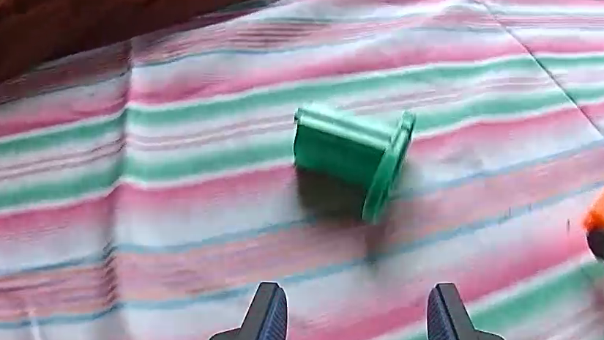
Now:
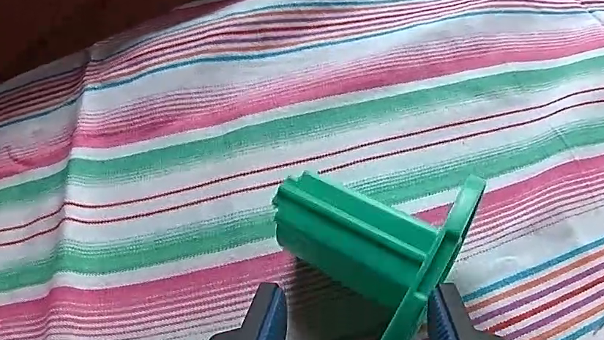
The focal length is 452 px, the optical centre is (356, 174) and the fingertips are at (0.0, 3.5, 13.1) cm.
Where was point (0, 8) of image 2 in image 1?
[63, 0]
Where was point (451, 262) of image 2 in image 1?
[404, 148]
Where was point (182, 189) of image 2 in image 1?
[213, 130]
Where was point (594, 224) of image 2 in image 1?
[499, 159]
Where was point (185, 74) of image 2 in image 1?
[211, 59]
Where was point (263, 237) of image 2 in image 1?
[274, 158]
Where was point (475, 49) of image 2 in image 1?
[417, 52]
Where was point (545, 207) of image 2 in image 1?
[462, 147]
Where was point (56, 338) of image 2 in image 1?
[118, 221]
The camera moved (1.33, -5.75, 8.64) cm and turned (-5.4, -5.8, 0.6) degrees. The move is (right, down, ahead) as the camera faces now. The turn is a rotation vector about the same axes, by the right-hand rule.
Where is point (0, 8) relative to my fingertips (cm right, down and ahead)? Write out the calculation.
Match in image 1: (63, 0)
Lens distortion: too large to triangulate
Depth by eye ~ 18.7 cm
Right of the camera ~ -20.6 cm
Down from the camera ~ -9.6 cm
Offset = (right, down, depth) - fingertips = (-20.6, -9.6, 18.7) - (0.0, 3.5, 13.1) = (-20.6, -13.1, 5.6) cm
Would the fingertips close on that exact spot? no
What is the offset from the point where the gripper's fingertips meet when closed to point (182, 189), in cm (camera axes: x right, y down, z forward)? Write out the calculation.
Match in image 1: (213, 130)
Lens distortion: small
Without the rotation = (213, 130) rotated by (5.4, 5.8, -0.6) degrees = (260, 89)
Parallax in y = 89 - 189 = -100 px
Pixels from centre = 89 - 174 = -85 px
Depth = (focal length * move down - pixels from centre * move ahead) / parallax = (452 * (-5.75) - (-85) * 8.64) / (-100) = (-2599 - (-734.4)) / (-100) = -1864.6 / (-100) = 18.6 cm
Right of the camera ~ -7.6 cm
Down from the camera ~ 0.6 cm
Offset = (right, down, depth) - fingertips = (-7.6, 0.6, 18.6) - (0.0, 3.5, 13.1) = (-7.6, -2.9, 5.5) cm
Would the fingertips close on that exact spot? no
